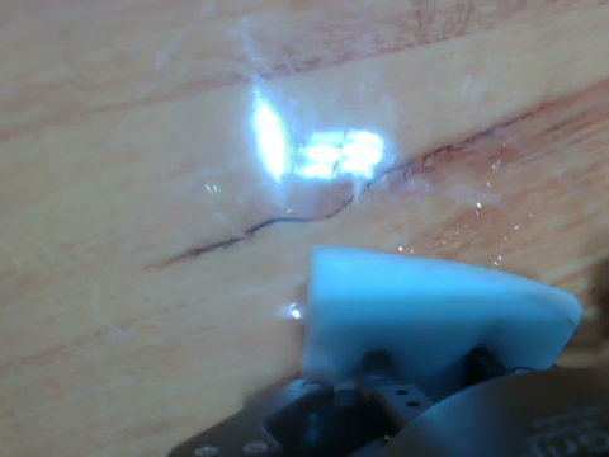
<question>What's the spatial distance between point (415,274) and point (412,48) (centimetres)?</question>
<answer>9 centimetres</answer>
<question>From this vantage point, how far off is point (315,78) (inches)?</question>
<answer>9 inches</answer>
